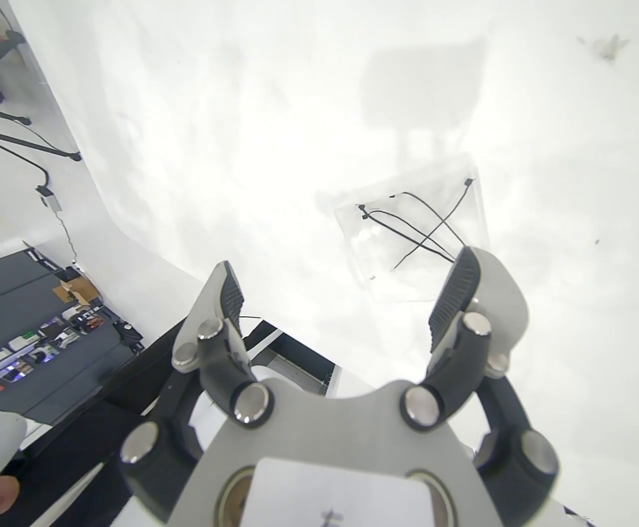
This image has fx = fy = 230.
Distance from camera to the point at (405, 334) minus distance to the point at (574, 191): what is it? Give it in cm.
~12.8 centimetres.
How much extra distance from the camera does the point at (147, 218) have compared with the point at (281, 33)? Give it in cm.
~20.6 centimetres.
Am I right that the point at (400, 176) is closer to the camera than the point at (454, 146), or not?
No.
